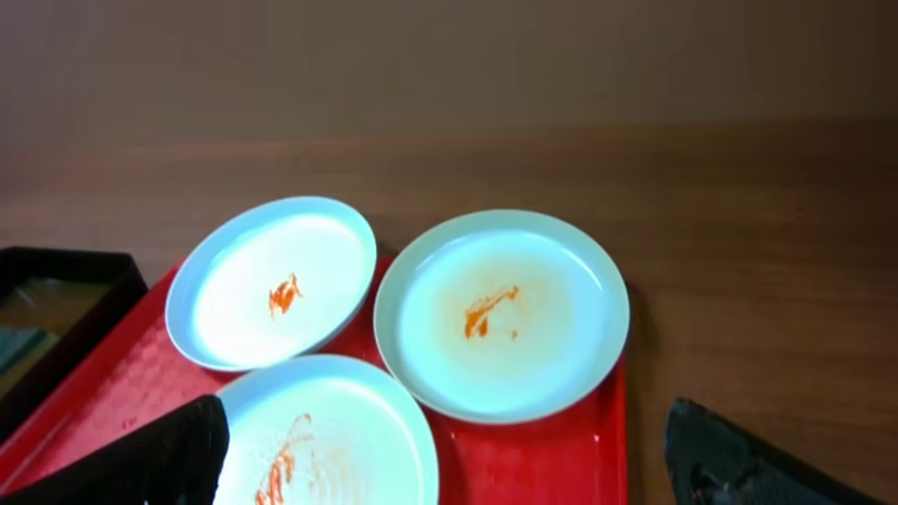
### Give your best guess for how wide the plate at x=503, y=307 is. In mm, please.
Best guess: 181 mm.

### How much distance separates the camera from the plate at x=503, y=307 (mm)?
Maybe 351 mm.

